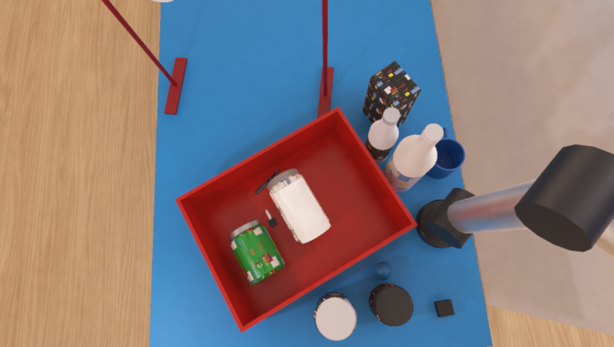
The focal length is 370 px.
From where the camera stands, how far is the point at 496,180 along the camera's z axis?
4.377ft

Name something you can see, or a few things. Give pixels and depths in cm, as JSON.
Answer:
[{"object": "mug", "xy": [302, 210], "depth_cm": 68.9}, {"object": "box", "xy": [390, 93], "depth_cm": 74.2}, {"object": "ball", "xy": [383, 270], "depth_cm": 78.6}, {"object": "jar", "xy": [391, 304], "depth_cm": 71.8}]

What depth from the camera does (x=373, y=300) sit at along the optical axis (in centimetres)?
74.0

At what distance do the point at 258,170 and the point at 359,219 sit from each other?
26.2 centimetres

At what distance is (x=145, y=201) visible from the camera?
168.2 cm

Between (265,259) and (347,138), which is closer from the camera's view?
(265,259)

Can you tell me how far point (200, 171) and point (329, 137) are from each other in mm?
329

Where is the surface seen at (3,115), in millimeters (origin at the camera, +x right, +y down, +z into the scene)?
(-1510, -291, 1828)

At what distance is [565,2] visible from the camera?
905 millimetres

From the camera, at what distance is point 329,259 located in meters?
0.833

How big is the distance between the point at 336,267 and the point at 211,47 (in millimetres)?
660

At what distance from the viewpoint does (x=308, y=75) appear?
0.954 metres

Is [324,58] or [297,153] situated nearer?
[324,58]

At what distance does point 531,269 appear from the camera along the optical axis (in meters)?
1.155

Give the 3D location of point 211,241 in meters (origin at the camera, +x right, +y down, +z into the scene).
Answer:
(-0.215, 0.152, 0.823)

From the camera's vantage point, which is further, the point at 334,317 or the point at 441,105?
the point at 441,105

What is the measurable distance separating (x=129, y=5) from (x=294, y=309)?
1.890 metres

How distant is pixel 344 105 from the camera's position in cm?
92.8
